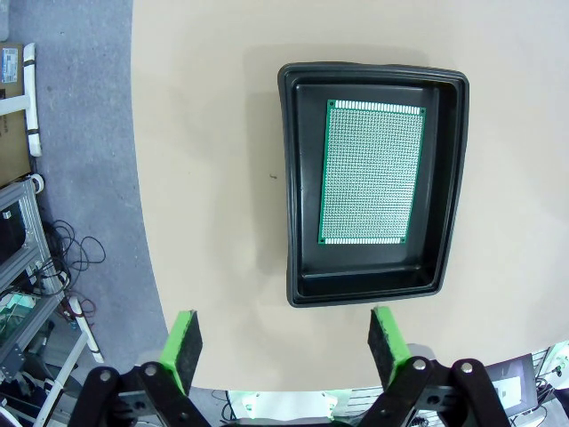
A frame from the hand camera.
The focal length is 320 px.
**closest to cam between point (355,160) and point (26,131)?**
point (355,160)

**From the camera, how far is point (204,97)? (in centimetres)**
22.1cm

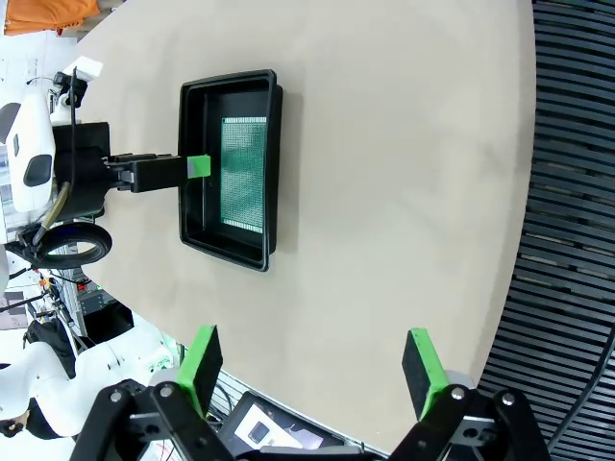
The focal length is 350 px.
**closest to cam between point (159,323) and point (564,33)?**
point (564,33)

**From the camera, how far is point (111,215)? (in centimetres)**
58.5cm

